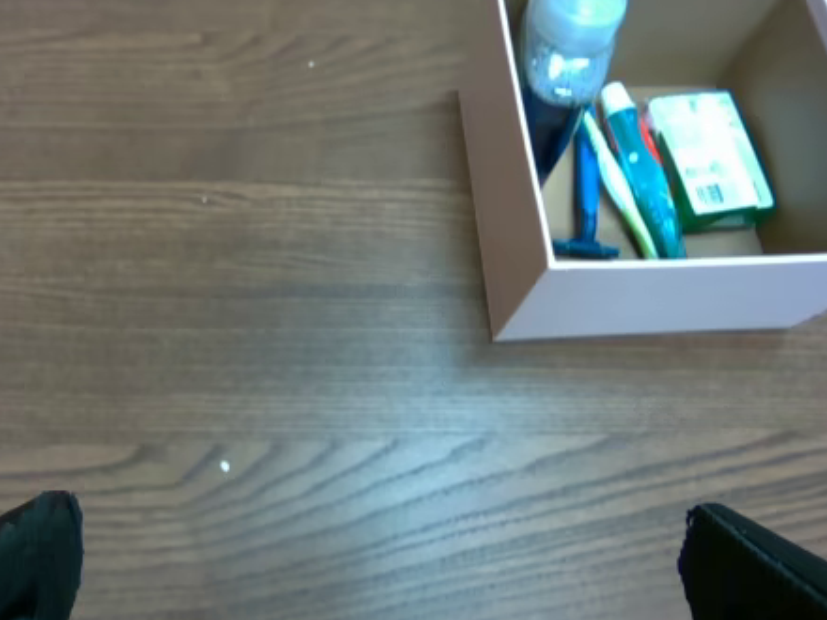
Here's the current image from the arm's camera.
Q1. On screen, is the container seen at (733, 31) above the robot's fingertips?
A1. yes

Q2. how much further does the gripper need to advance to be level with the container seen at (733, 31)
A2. approximately 34.8 centimetres

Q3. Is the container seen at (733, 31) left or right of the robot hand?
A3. right

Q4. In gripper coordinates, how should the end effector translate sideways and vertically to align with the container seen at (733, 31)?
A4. 21.8 centimetres to the right, 6.2 centimetres up

